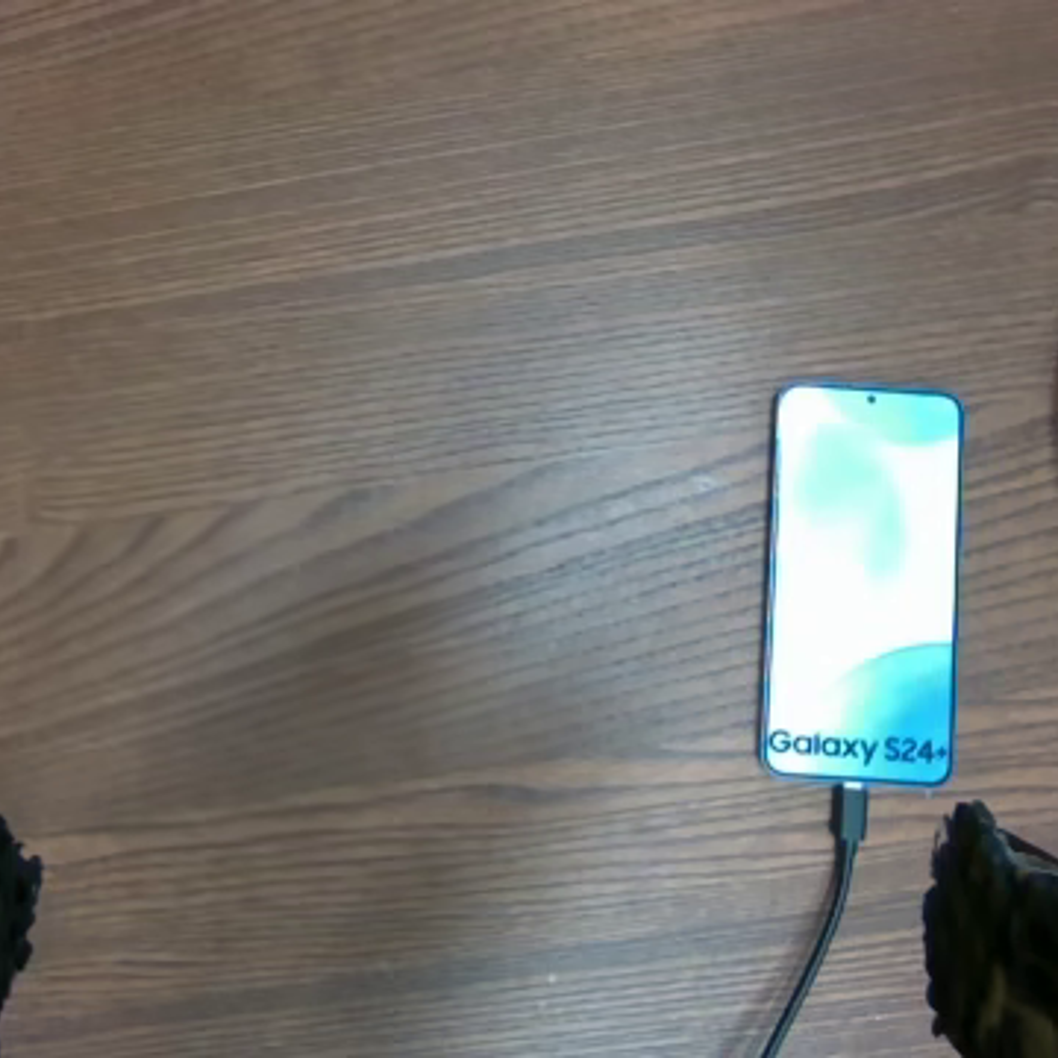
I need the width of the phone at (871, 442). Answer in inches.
I'd say 2.9 inches.
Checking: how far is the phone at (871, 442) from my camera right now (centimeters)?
It's 38.6 centimeters away.
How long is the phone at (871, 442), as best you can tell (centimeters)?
I'd guess 15.6 centimeters.
